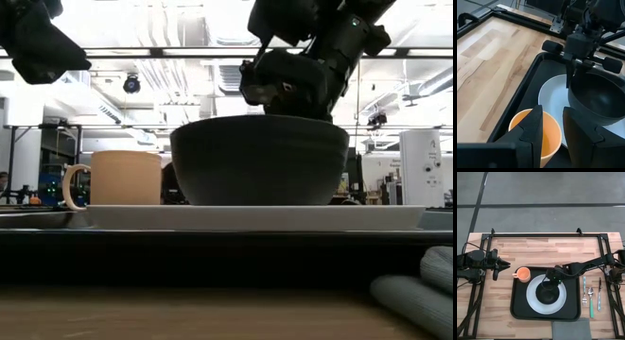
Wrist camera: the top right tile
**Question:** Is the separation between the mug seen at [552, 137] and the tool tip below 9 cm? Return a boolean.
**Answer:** false

